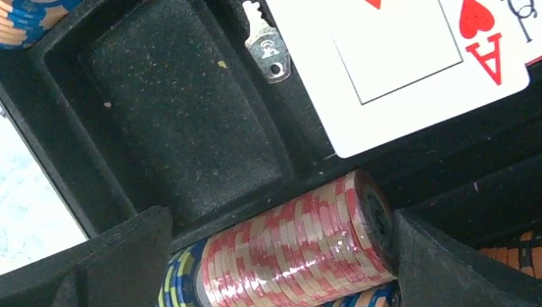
(1) I'm checking: the card deck near 401,20 further than 7 centimetres from the camera?
Solution: Yes
(2) Determine whether the spot at pixel 138,202 is positioned at a distance of less than 30 centimetres from the camera.
Solution: Yes
(3) Please report the distance between the lens and the spot at pixel 523,252. No need to be exact. Write numbers in words.
Solution: Thirteen centimetres
(4) Distance from camera to the spot at pixel 31,85: does it exceed 10 centimetres?
Solution: Yes
(5) How far is it from the card deck near 401,20 over to the spot at pixel 138,202? No need to be exact. Write numbers in words.
Solution: Thirteen centimetres
(6) what is distance between the spot at pixel 499,243 and the spot at pixel 454,1
No need to be exact. Write numbers in words.
Solution: Eight centimetres
